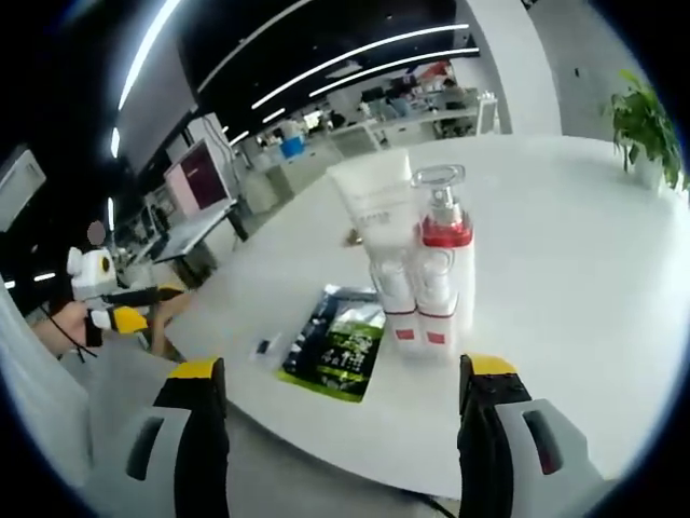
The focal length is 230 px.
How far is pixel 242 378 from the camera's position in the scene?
266mm

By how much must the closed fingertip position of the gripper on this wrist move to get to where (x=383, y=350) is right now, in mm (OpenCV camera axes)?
(34, 43, 104)

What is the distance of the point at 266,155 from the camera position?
316.5cm

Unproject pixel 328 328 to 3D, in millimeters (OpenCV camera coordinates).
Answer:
(-18, 89, 286)

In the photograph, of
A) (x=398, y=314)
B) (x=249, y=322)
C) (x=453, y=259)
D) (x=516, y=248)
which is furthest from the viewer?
(x=249, y=322)

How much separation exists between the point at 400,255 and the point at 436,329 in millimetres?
65

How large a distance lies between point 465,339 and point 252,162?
12.933 feet

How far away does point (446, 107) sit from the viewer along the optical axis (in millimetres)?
2371

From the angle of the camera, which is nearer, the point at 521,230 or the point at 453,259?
the point at 453,259

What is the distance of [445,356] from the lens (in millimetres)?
183

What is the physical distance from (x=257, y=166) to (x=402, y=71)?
329.3 cm

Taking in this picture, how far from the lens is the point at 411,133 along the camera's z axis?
206.7 centimetres

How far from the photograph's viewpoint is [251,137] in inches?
160.47

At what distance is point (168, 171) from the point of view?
0.666 metres

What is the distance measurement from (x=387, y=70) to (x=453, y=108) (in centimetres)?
196.6

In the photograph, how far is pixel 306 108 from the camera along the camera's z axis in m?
3.838

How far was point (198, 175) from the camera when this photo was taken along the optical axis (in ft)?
2.092

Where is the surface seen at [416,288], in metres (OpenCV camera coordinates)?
(0.052, 0.020, 0.152)

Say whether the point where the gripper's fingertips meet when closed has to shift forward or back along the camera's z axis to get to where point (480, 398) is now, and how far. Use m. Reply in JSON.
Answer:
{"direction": "back", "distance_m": 0.069}

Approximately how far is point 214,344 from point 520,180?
2.412 ft

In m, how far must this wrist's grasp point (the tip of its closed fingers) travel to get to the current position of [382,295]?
0.053

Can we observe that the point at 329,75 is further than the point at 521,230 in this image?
Yes

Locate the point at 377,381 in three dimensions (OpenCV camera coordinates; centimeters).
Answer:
(3.6, 12.3, 20.5)

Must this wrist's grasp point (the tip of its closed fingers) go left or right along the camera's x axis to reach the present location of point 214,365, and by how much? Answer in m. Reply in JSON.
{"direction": "left", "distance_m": 0.072}

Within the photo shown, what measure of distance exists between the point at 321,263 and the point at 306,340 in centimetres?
17.4

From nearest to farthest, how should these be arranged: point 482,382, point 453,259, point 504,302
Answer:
1. point 482,382
2. point 453,259
3. point 504,302

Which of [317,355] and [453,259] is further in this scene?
[317,355]
